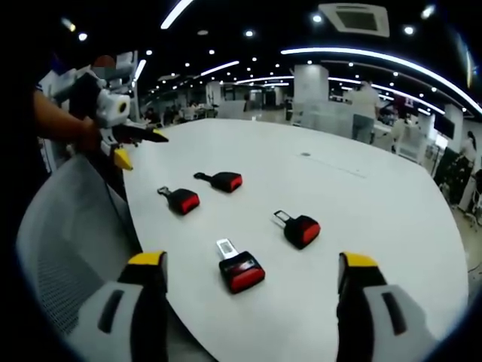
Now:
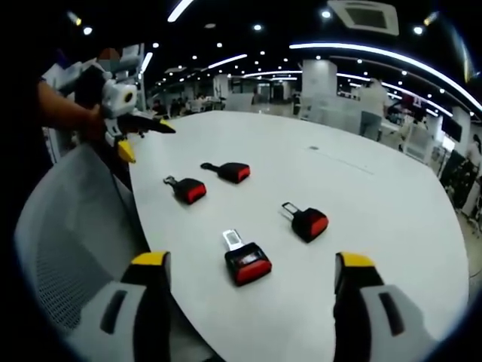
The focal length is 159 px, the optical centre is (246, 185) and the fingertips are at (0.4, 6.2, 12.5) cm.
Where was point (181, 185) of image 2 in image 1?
[175, 195]
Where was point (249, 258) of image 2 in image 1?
[243, 266]
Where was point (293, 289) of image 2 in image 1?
[287, 296]
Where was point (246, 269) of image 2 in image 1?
[241, 277]
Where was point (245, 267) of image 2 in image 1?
[240, 275]
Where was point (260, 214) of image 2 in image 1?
[252, 223]
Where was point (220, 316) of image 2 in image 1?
[216, 322]
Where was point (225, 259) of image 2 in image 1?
[219, 268]
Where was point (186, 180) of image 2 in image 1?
[180, 190]
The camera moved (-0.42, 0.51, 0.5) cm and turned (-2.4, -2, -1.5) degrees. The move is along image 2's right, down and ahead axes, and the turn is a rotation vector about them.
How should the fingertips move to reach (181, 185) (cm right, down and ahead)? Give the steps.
In image 1: (175, 195)
Lens distortion: small
With the camera's turn undone = (175, 195) rotated by (2.4, 2, 1.5) degrees = (182, 186)
Parallax in x = 182 - 181 = 1 px, too small to triangulate
Depth by eye ≈ 31.9 cm
Right of the camera ≈ -13.6 cm
Down from the camera ≈ 0.0 cm
From the fingertips = (right, down, depth) - fingertips = (-13.6, 0.0, 31.9) - (0.4, 6.2, 12.5) = (-14.0, -6.2, 19.4) cm
Would closing now pinch that exact spot? no
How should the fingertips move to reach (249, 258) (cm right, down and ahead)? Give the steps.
In image 1: (243, 266)
Lens distortion: small
With the camera's turn undone = (243, 266) rotated by (2.4, 2, 1.5) degrees = (247, 258)
Parallax in x = 247 - 249 = -2 px, too small to triangulate
Depth by eye ≈ 17.7 cm
Right of the camera ≈ 0.4 cm
Down from the camera ≈ 8.8 cm
From the fingertips = (right, down, depth) - fingertips = (0.4, 8.8, 17.7) - (0.4, 6.2, 12.5) = (0.0, 2.6, 5.2) cm
Would closing now pinch that exact spot? no
